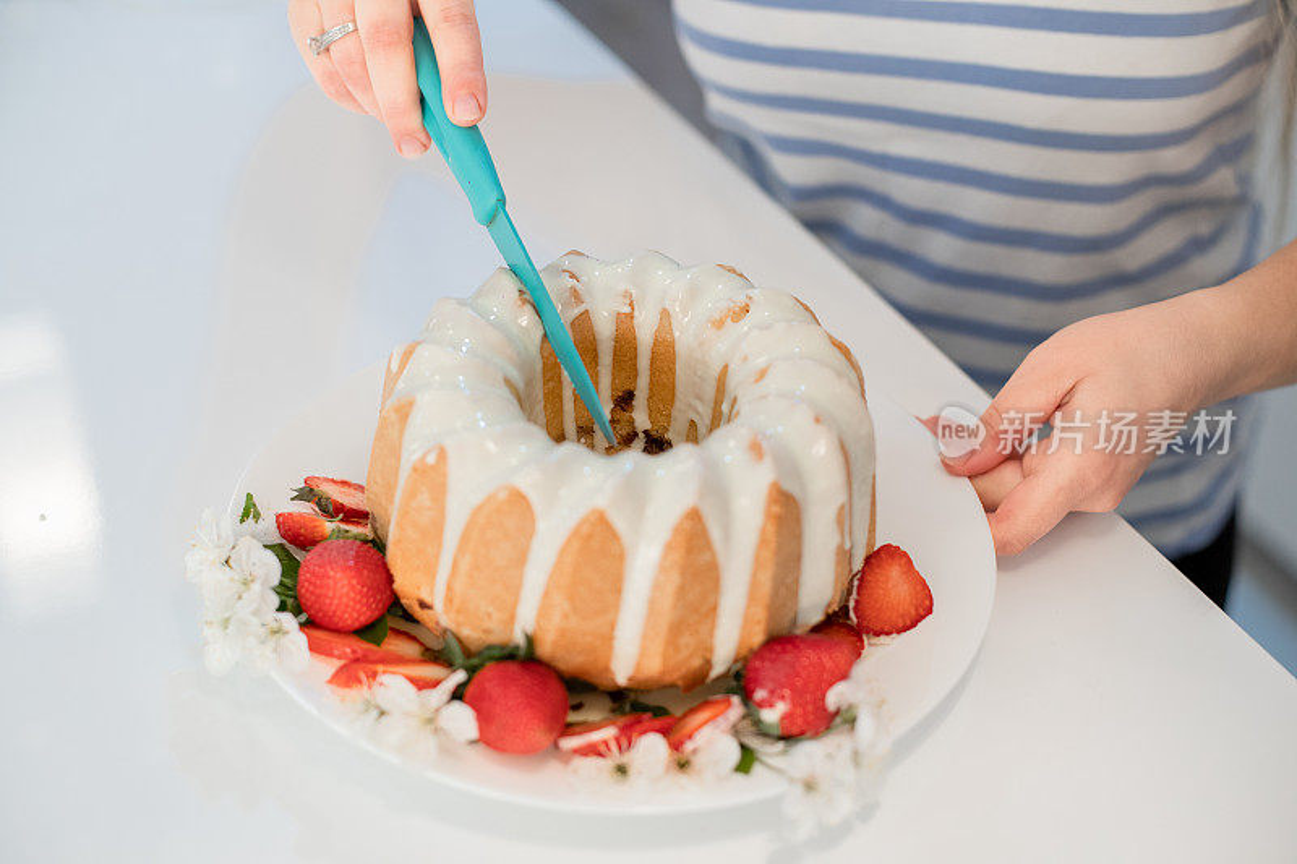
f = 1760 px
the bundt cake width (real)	7.6 in
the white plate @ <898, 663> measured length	12.5 in
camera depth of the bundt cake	26.0 in
